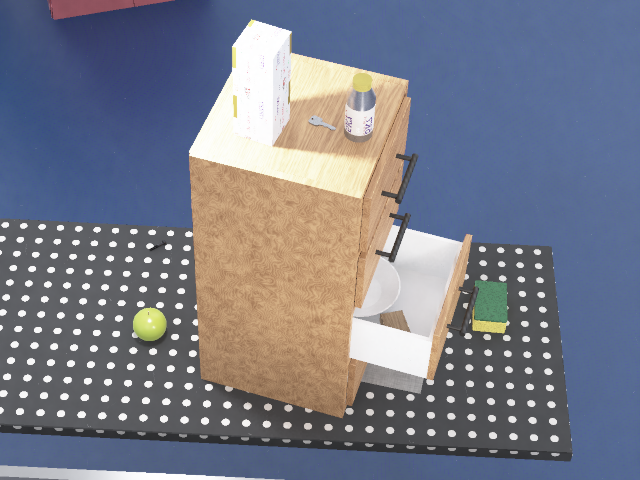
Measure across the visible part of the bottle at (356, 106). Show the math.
Real span ~ 4.3 cm
Opposite edges: (346, 106), (374, 108)
Span in the image = sqrt((374 - 346)**2 + (108 - 106)**2) = 28 px
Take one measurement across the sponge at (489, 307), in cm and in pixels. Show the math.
Real span ~ 10.3 cm
Opposite edges: (488, 331), (492, 282)
Span in the image = sqrt((492 - 488)**2 + (331 - 282)**2) = 49 px
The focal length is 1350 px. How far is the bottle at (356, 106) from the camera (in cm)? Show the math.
Depth = focal length * real span / span in the image = 1350 * 4.3 / 28 = 207.3 cm
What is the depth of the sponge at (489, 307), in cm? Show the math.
Depth = focal length * real span / span in the image = 1350 * 10.3 / 49 = 283.8 cm
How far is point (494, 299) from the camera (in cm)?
265.5
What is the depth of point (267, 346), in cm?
241.1
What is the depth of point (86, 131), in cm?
397.6
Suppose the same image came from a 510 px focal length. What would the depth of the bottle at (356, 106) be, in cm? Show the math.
Depth = focal length * real span / span in the image = 510 * 4.3 / 28 = 78.3 cm
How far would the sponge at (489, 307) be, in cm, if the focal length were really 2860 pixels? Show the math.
Depth = focal length * real span / span in the image = 2860 * 10.3 / 49 = 601.2 cm
